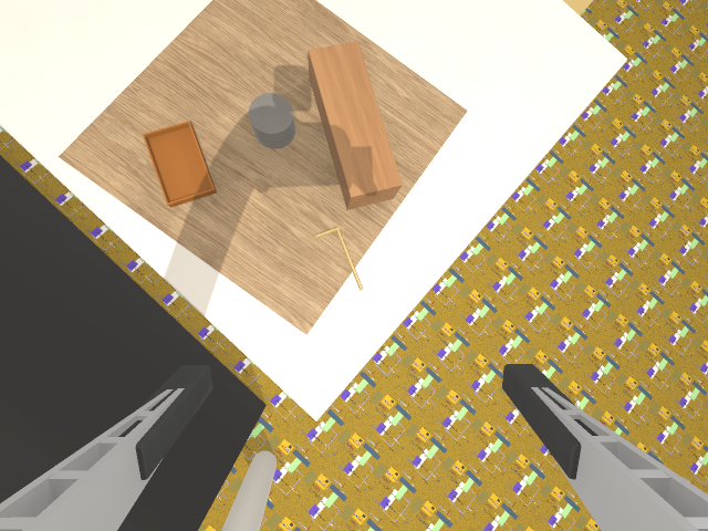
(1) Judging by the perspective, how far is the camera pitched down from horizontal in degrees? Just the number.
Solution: 80
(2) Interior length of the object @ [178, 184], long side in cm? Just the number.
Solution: 9.0
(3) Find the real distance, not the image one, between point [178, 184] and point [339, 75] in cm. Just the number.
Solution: 23.4
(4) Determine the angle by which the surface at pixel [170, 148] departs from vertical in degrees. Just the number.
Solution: 90
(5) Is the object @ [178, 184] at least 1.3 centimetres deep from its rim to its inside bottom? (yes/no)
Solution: No.
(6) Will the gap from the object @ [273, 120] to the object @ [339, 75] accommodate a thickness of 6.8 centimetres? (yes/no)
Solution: No.
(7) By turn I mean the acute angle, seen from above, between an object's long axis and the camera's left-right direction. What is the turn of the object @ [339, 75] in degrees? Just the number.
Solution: 74
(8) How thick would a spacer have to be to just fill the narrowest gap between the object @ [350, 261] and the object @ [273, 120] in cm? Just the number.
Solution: 12.2
